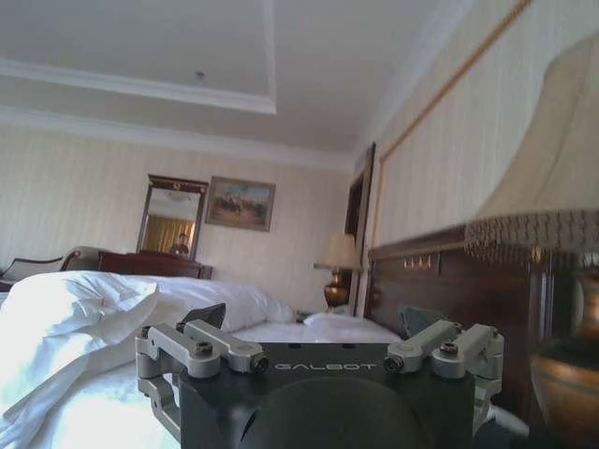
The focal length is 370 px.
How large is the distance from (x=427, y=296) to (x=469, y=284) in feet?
1.197

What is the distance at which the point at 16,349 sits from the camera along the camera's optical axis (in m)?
0.809

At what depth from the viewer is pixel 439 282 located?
151.1cm

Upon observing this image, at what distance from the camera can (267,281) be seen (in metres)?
4.266

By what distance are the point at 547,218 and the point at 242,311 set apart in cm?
162.6

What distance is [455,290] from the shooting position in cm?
136.5

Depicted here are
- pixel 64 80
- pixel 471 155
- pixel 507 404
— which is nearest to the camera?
pixel 507 404

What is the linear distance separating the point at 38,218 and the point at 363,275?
3.782m

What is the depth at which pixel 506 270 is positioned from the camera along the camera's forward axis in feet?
3.515

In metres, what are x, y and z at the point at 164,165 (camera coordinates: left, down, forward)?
(1.574, -0.747, 4.387)

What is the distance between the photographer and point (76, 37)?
2.908m

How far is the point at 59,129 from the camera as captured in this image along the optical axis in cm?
437.7

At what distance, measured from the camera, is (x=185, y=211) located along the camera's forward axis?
4303 mm

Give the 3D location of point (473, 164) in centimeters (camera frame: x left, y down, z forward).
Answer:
(-69.2, -24.6, 142.2)

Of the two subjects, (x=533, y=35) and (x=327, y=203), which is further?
(x=327, y=203)

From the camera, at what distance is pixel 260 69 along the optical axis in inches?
119.82

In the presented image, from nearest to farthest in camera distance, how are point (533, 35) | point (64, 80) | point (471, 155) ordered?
point (533, 35)
point (471, 155)
point (64, 80)

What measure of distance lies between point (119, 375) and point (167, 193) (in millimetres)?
3607

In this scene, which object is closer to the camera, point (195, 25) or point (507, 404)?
point (507, 404)

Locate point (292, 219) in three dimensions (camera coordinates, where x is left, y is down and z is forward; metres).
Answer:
(0.036, -0.094, 4.372)

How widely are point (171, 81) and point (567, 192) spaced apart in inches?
142.28

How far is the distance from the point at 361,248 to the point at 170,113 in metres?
2.443
